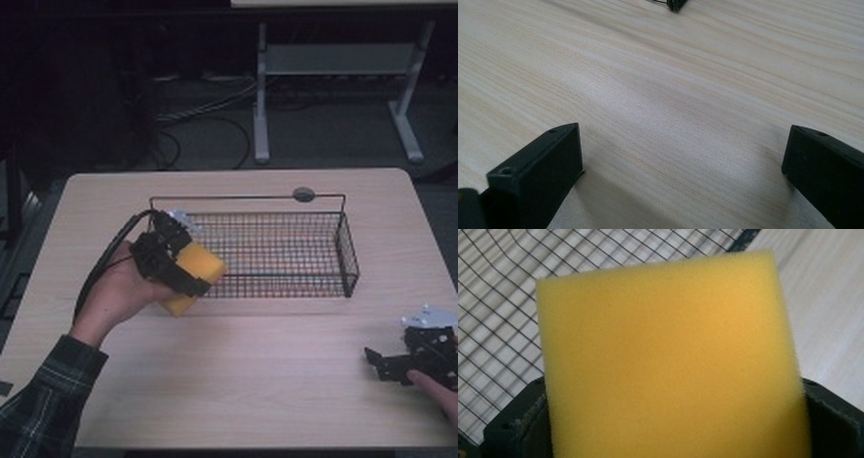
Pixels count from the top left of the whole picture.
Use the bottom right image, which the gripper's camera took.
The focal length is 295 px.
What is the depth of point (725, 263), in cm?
8.2
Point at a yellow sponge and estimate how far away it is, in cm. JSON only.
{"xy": [669, 392], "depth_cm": 7.7}
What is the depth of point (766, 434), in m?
0.08
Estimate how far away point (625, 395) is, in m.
0.08
